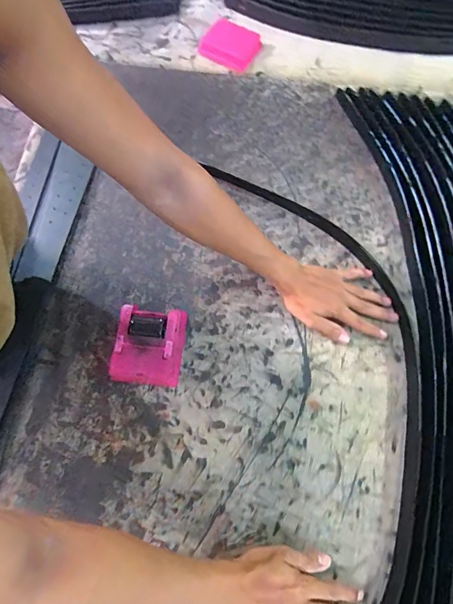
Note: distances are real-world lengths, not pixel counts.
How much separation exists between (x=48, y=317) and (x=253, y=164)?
0.435 meters

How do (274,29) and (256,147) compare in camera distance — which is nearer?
(256,147)

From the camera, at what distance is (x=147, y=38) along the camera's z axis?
74.1 cm

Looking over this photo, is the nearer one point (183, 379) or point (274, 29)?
point (183, 379)

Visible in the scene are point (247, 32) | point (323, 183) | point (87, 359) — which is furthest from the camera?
point (247, 32)

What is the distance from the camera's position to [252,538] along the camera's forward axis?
1.565 ft

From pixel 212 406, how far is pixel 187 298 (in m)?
0.172

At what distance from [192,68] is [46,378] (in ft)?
2.120

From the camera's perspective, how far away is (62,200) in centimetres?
62.5

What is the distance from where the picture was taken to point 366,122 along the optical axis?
643 mm

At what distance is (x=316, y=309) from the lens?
1.769 feet

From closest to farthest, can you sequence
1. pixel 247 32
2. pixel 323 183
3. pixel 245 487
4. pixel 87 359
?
pixel 245 487
pixel 87 359
pixel 323 183
pixel 247 32

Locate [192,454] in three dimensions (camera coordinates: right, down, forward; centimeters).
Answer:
(-4.9, 21.9, 51.4)

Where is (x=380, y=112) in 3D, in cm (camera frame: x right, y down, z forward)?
(27.3, -33.6, 63.5)

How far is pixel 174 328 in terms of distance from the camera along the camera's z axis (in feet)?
1.751

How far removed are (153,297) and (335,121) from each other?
1.502 feet

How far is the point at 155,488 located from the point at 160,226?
0.406 m

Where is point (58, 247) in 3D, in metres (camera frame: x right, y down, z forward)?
(-0.284, -0.092, 0.605)

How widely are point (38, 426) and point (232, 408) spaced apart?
0.288m

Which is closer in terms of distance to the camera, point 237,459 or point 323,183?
point 237,459

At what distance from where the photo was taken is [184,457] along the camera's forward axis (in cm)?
51.3

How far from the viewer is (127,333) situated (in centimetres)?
53.1

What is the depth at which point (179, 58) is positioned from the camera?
2.390ft
